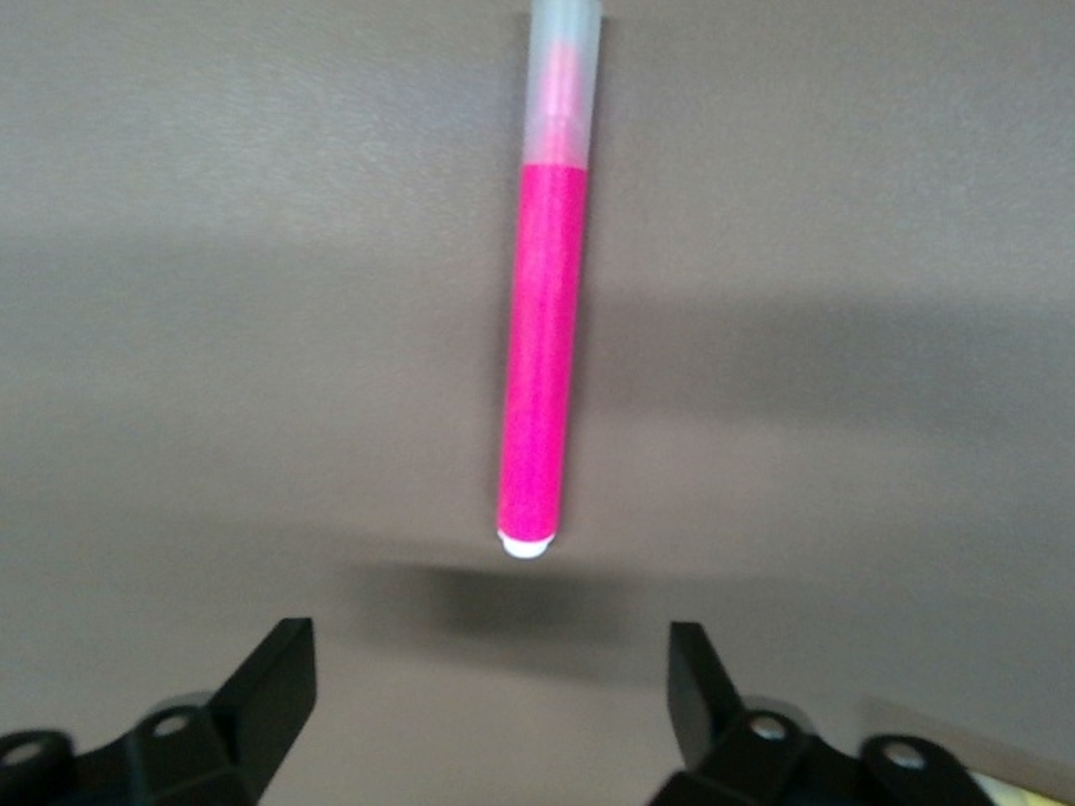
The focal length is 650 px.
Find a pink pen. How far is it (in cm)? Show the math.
Pixel: (565, 26)
Endpoints: (515, 276), (579, 281)
Span in pixels = sqrt((579 - 515)^2 + (281 - 276)^2) = 64 px
Real span: about 1.5 cm
Distance from the camera = focal length * real span / span in pixels = 650 * 1.5 / 64 = 15.2 cm
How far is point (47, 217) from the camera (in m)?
0.171
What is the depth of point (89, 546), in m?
0.195
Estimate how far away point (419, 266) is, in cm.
16.6
